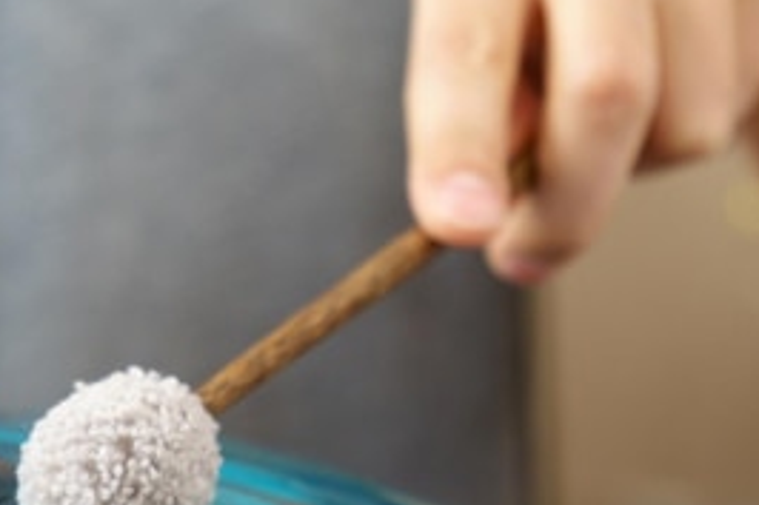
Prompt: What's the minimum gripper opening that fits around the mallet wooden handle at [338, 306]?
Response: Around 0.8 cm.

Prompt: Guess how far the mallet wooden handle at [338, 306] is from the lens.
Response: Around 62.6 cm.

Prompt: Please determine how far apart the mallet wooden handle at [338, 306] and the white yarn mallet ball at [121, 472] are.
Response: Around 9.7 cm.

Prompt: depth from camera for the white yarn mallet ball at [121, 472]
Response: Around 55.5 cm.

